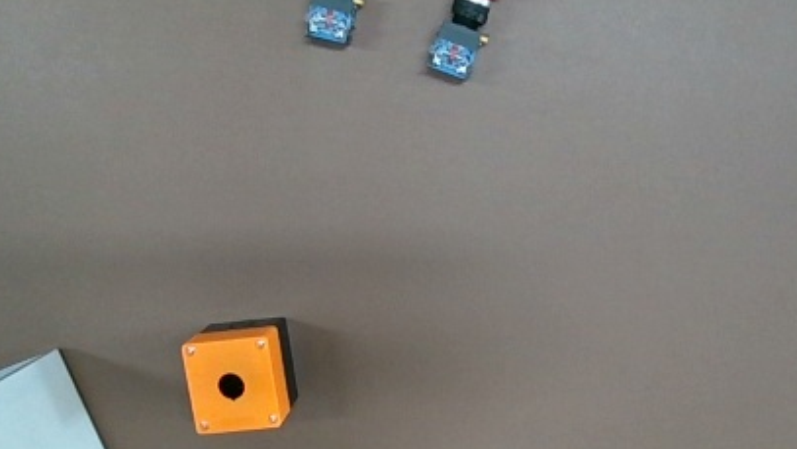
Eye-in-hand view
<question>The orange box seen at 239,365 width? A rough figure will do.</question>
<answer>It's about 9 centimeters across.</answer>
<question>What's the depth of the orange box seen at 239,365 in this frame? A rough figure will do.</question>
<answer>62 centimeters from the camera.</answer>
